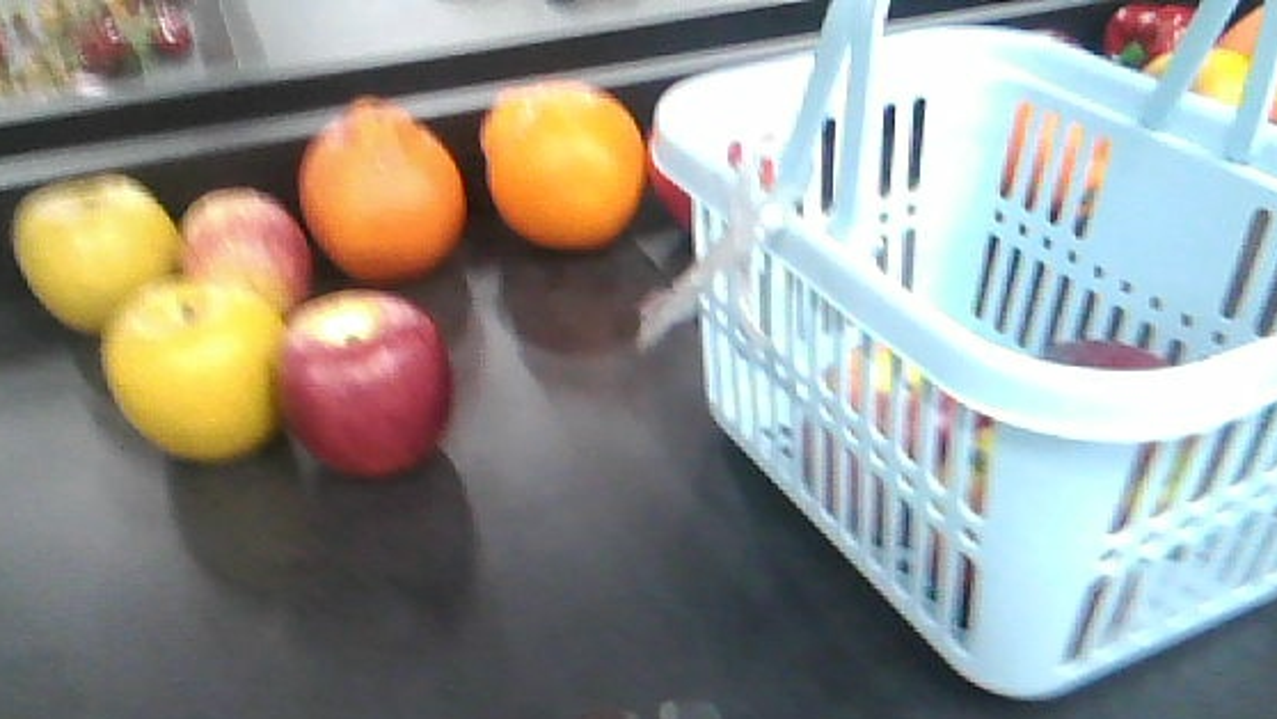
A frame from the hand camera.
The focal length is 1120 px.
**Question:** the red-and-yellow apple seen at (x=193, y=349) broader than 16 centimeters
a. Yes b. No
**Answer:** b.

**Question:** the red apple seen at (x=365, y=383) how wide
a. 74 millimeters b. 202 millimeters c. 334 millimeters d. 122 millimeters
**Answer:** a.

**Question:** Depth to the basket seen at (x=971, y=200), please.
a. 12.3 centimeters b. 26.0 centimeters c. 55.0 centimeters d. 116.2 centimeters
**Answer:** c.

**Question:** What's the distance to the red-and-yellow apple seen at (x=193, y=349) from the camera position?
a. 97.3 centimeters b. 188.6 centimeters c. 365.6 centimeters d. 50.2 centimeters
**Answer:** d.

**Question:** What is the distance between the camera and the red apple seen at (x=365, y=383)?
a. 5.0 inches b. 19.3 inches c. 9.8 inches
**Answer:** b.

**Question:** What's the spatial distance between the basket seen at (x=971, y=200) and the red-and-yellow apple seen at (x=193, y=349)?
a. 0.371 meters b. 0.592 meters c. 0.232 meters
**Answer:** a.

